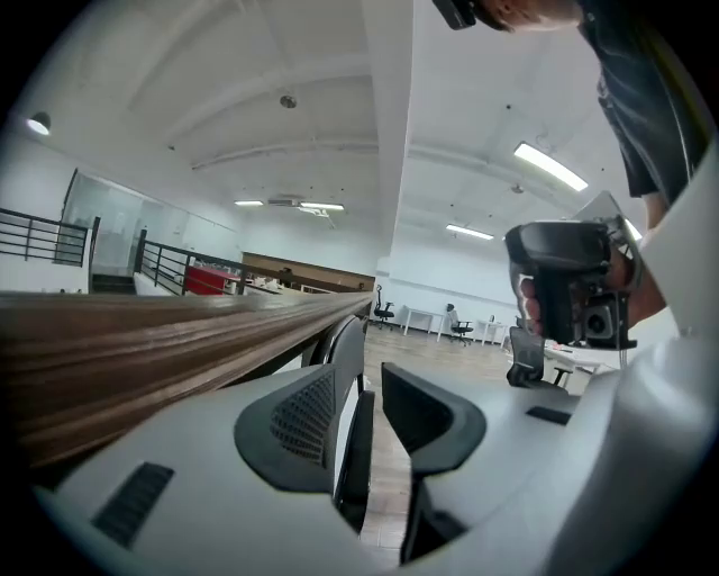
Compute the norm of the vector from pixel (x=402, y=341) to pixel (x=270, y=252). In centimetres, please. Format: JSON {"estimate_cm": 517.2}
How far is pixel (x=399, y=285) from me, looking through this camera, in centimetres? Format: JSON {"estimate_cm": 498.4}
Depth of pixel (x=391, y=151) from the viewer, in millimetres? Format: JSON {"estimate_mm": 1117}
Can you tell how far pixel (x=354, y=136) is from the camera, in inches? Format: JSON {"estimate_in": 89.5}
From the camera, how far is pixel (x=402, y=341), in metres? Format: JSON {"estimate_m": 3.552}
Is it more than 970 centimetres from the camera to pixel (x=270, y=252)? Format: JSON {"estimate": false}
